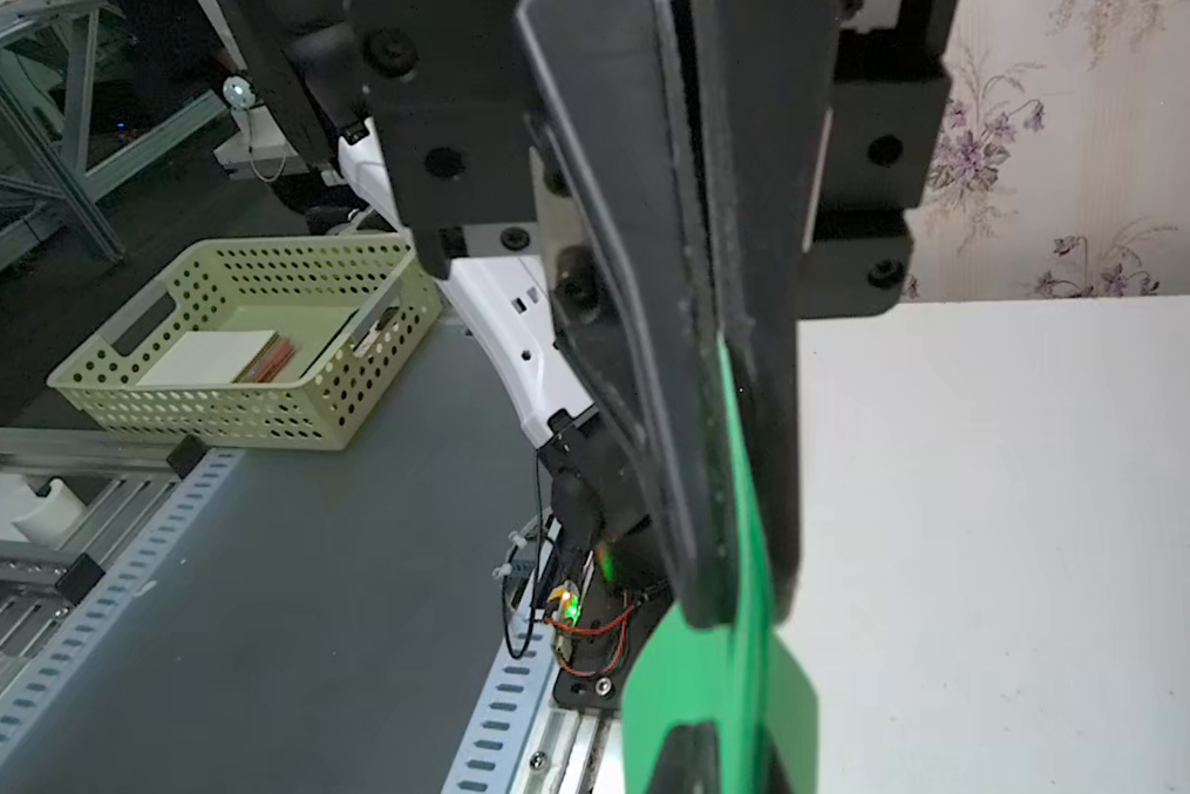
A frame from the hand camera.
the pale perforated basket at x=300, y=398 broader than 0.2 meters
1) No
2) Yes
2)
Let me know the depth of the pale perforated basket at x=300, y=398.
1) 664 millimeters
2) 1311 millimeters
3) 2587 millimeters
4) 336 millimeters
1)
